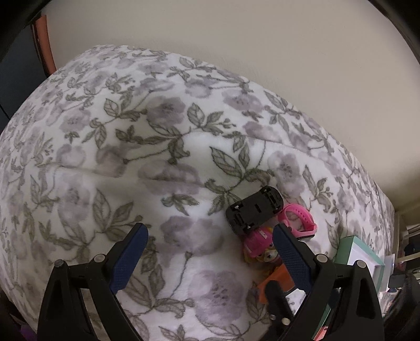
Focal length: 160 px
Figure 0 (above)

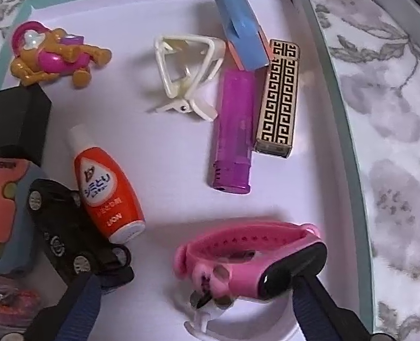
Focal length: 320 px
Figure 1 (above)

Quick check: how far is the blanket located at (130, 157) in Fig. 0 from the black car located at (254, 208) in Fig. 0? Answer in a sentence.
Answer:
The blanket located at (130, 157) in Fig. 0 and the black car located at (254, 208) in Fig. 0 are 16.1 centimeters apart.
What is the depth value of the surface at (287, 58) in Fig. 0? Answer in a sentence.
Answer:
The distance between the camera and the surface at (287, 58) in Fig. 0 comes out to 22.6 centimeters.
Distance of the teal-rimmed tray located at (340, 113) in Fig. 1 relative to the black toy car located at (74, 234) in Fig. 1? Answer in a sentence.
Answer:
The vector from the black toy car located at (74, 234) in Fig. 1 to the teal-rimmed tray located at (340, 113) in Fig. 1 has a length of 15.3 centimeters.
